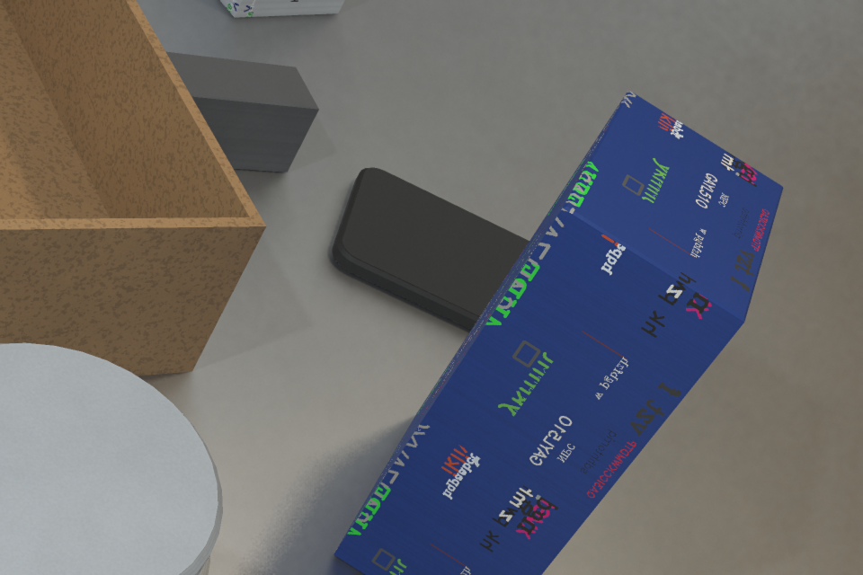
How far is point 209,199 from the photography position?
21.22 inches

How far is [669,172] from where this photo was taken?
474mm

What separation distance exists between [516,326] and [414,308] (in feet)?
0.647

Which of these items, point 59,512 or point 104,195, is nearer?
point 59,512

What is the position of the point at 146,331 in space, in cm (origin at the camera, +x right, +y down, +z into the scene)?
(-10.0, 1.5, 53.1)

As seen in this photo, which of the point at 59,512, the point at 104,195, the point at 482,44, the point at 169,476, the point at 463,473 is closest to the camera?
the point at 59,512

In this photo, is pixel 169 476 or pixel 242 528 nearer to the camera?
pixel 169 476

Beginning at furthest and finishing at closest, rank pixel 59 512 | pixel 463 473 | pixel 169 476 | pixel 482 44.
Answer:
1. pixel 482 44
2. pixel 463 473
3. pixel 169 476
4. pixel 59 512

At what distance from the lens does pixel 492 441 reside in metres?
0.480

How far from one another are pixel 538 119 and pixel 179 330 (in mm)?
336

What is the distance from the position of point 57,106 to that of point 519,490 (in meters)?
0.275

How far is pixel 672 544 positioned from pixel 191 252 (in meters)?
0.237

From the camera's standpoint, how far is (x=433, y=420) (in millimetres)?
483

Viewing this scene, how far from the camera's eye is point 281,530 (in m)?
0.525

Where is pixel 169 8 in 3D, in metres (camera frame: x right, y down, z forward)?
(-0.128, -0.136, 0.737)

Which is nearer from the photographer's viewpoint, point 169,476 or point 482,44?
point 169,476

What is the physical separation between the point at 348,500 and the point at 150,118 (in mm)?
162

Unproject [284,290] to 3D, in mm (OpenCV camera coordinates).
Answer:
(-60, 1, 620)

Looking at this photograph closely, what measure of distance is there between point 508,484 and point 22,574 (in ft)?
0.658

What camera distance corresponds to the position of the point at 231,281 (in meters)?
0.533

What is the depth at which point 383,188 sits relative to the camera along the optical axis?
2.268 feet

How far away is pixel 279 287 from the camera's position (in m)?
0.620

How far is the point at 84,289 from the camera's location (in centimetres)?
49.8
